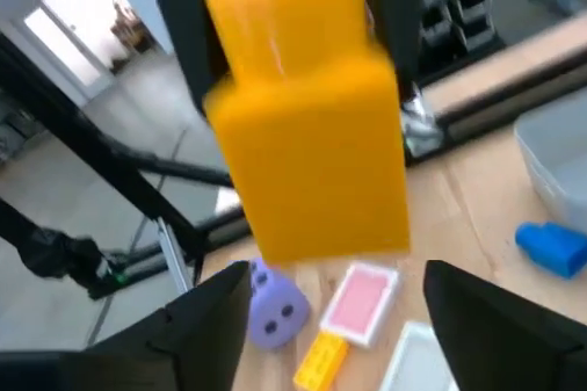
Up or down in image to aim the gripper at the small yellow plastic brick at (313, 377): Down
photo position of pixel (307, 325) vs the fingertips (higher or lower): Lower
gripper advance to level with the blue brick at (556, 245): 213 millimeters
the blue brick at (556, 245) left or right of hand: Right
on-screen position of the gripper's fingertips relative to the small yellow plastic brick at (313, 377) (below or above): Above
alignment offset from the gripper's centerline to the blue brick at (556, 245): 223 millimeters to the right; 93 millimeters down
